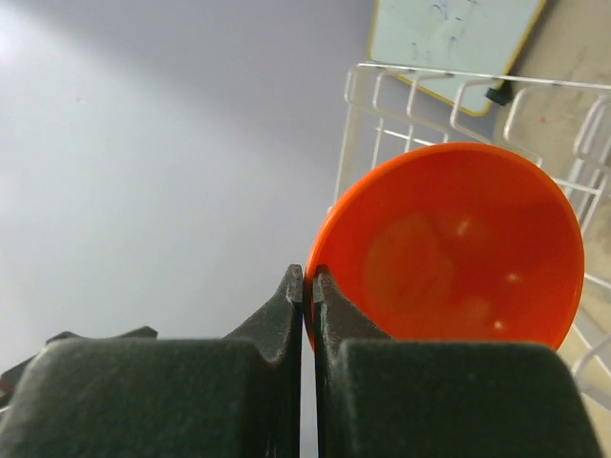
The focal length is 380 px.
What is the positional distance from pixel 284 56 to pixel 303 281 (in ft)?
1.93

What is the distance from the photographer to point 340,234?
0.15m

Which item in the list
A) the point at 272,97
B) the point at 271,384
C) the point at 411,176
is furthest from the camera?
the point at 272,97

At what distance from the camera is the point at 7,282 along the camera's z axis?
659mm

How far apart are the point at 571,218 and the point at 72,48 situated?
80.1cm

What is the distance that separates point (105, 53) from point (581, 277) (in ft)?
2.51

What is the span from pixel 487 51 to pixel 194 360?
0.57 m

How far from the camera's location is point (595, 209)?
287 mm

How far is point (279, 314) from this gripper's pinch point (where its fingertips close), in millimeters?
56

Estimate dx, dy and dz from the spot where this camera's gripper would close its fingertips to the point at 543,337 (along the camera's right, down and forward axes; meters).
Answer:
(0.098, 0.028, 0.006)

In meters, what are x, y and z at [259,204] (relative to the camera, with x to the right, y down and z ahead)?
(-0.088, -0.049, 0.625)

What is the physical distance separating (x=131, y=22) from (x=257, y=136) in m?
0.30

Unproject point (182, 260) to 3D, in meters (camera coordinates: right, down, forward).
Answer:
(-0.219, 0.044, 0.634)

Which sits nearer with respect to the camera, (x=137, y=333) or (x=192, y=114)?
(x=137, y=333)

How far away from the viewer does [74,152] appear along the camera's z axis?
0.65 metres

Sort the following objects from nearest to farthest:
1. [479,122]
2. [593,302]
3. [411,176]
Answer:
1. [411,176]
2. [593,302]
3. [479,122]

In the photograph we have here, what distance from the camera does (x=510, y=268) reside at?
16.6 cm

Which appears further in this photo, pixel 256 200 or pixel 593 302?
pixel 256 200

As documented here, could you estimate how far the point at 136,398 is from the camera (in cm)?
3.2

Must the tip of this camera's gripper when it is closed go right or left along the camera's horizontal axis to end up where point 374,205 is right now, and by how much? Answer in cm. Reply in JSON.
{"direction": "right", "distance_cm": 2.6}

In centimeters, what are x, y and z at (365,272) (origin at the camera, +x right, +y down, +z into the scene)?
(2.4, 1.7, 16.8)

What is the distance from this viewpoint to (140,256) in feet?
2.10

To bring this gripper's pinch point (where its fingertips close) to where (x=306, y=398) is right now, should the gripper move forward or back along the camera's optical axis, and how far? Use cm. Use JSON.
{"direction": "back", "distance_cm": 3.9}

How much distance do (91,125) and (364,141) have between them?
0.48 metres

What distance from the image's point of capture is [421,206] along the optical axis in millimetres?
159

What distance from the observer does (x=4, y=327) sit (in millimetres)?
658
